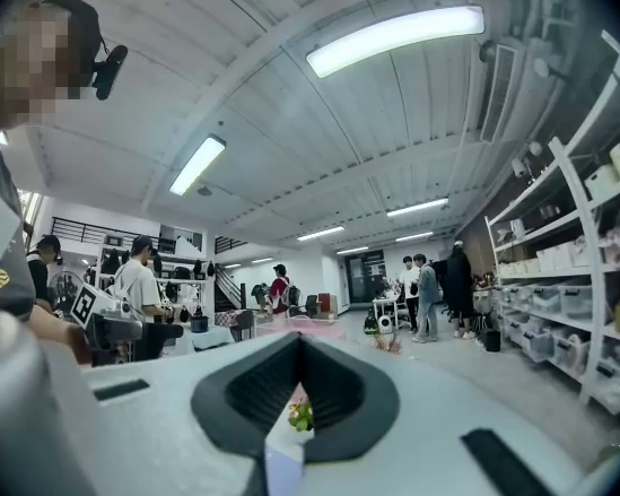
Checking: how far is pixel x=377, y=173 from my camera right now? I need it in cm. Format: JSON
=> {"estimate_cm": 221}
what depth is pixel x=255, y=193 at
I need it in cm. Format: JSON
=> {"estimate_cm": 288}
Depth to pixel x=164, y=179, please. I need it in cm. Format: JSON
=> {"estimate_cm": 203}
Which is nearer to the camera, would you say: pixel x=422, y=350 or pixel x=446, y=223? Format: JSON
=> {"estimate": "pixel x=422, y=350"}
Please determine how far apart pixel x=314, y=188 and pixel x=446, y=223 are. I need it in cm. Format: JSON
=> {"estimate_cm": 479}
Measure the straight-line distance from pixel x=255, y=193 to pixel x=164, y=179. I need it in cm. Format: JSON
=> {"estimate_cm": 152}
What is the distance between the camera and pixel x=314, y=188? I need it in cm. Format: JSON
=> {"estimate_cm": 269}
